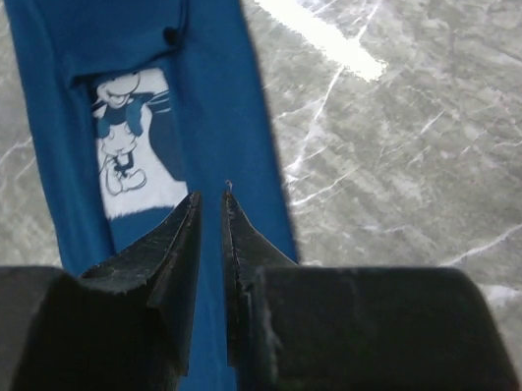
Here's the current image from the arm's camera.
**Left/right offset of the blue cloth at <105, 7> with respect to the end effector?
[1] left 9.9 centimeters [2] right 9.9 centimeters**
1

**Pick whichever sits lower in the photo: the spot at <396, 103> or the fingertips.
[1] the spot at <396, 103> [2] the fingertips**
2

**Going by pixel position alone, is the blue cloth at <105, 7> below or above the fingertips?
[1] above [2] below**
1

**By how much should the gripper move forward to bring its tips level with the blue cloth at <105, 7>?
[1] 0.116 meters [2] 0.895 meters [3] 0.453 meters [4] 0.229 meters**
4

